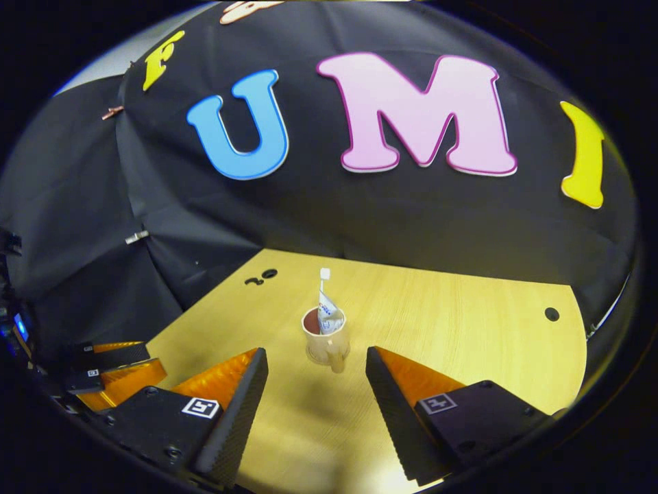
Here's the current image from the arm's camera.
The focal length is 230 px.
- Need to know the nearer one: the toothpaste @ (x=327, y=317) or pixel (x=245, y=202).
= toothpaste @ (x=327, y=317)
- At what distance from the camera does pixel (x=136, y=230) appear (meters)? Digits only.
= 0.667
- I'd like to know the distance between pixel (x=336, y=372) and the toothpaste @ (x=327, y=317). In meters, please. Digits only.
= 0.140
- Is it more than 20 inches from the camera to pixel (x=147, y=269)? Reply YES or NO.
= YES
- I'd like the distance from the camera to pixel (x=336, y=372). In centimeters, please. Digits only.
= 35.4
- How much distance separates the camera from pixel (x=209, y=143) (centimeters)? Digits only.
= 50.9
